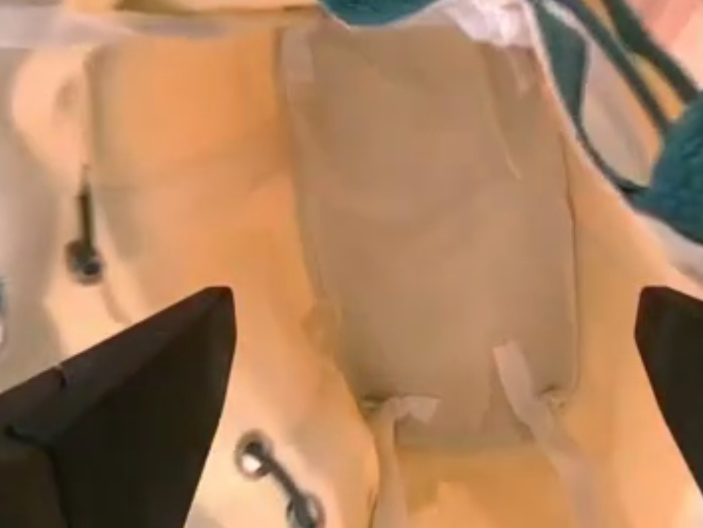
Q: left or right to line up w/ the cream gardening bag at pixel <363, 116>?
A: Left.
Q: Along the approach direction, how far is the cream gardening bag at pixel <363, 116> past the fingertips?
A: About 13.7 cm.
